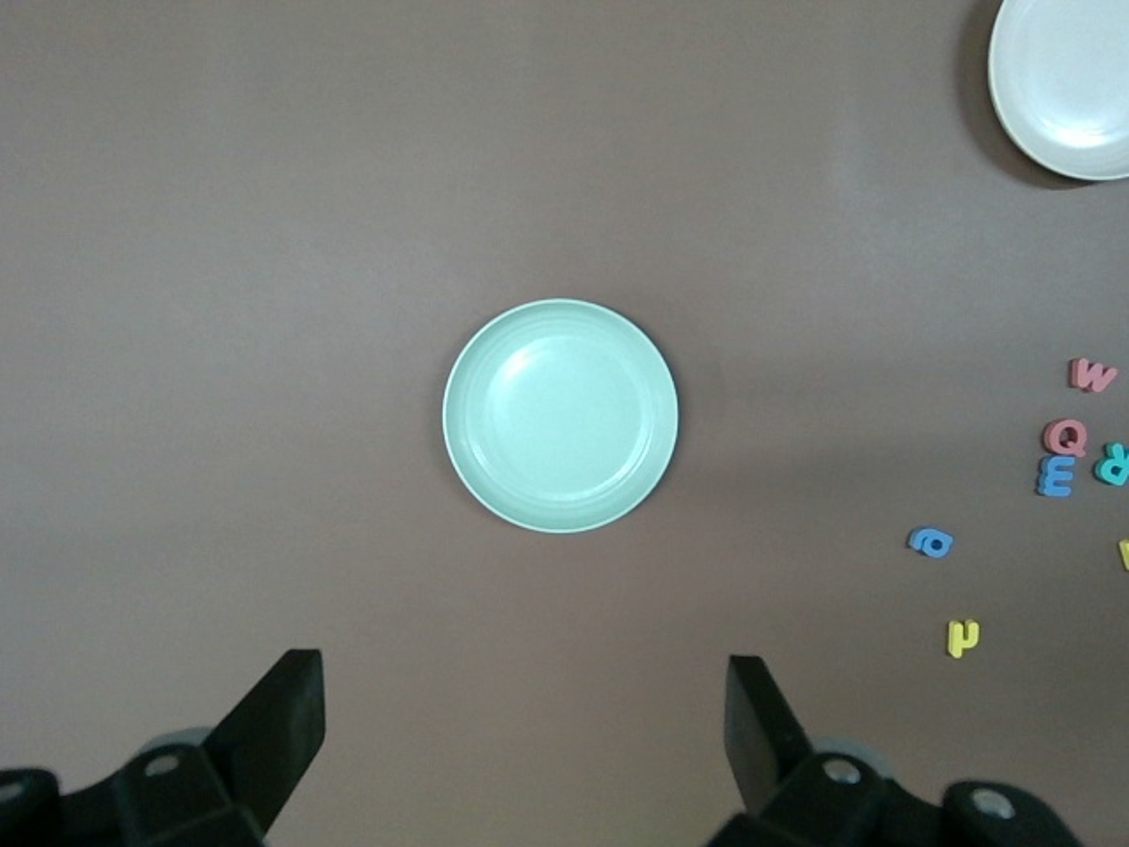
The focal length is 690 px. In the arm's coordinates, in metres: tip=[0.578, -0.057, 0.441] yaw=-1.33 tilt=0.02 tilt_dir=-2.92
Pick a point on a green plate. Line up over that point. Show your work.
Green plate: pixel (558, 401)
Spot straight below the gripper: (559, 446)
Offset right in the image ≈ 0.000 m
Offset up in the image ≈ 0.039 m
Image right, in the arm's axes = (cos(yaw), sin(yaw)) = (cos(-1.33), sin(-1.33)) = (0.238, -0.971)
Image up, in the arm's axes = (-sin(yaw), cos(yaw)) = (0.971, 0.238)
Move = offset right * image right + offset up * image up = 0.000 * (0.238, -0.971) + 0.039 * (0.971, 0.238) = (0.038, 0.009) m
New position = tip + move = (0.578, -0.057) + (0.038, 0.009) = (0.616, -0.048) m
Length of the move = sqrt(0.038^2 + 0.009^2) = 0.039 m
Lined up before moving (within 0.02 m)? 0.039 >= 0.02, so no
